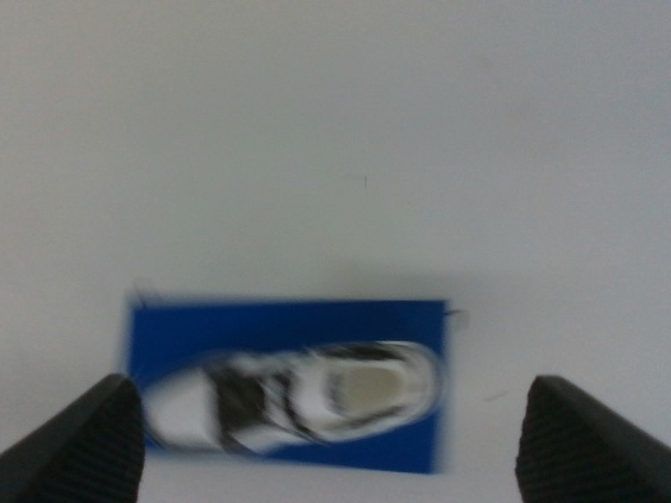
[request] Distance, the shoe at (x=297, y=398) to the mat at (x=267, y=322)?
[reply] 6.1 cm
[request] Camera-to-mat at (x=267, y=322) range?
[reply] 36.5 cm
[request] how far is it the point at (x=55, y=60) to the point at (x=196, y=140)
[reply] 11.7 cm
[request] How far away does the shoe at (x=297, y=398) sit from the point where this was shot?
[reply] 31.7 cm
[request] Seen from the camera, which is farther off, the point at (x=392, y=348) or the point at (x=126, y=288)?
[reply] The point at (x=126, y=288)
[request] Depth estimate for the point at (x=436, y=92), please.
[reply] 40.8 cm
